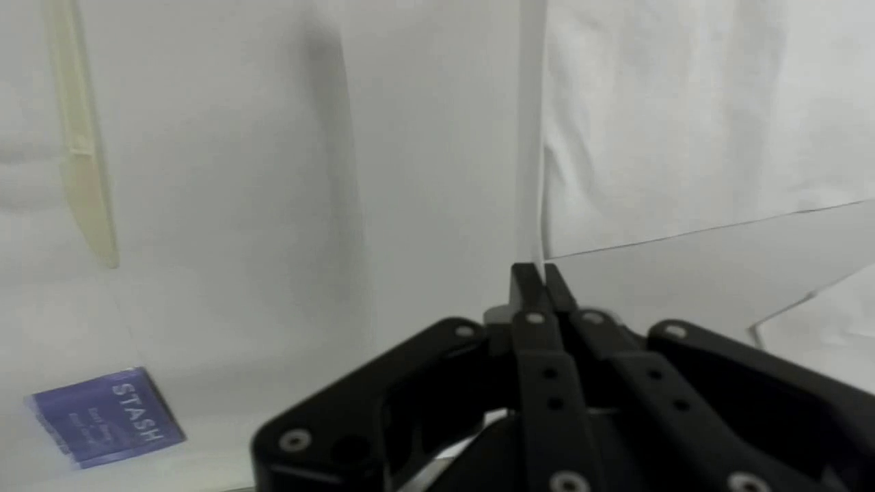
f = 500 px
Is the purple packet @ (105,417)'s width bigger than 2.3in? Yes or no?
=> Yes.
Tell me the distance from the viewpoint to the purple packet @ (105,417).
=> 336mm.
